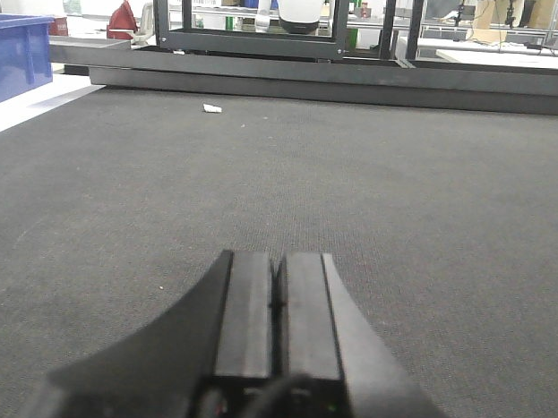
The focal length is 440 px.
Prompt: Give an estimate of the distance between the white scrap near column 211, row 108 and pixel column 361, row 115. [mm] Digits only.
Response: 294

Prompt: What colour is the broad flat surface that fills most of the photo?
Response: The broad flat surface is dark grey.

Prompt: depth from camera for the white scrap near column 211, row 108
[mm] Digits only.
Response: 837

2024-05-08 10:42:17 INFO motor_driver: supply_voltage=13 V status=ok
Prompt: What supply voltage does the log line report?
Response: The log line reports a supply voltage of 13 V.

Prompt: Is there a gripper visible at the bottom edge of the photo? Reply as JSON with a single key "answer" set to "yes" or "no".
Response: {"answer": "yes"}

Prompt: Could you tell me how far apart pixel column 398, row 141 and the blue bin near column 17, row 55 really are? [mm] Digits only.
Response: 728

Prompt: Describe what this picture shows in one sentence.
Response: A gripper points out over a mostly empty flat surface with one small pale object lying on it, while a frame, a container and other workspace items appear in the background.

Prompt: Which is closer: pixel column 12, row 307, the blue bin near column 17, row 55?
Response: pixel column 12, row 307

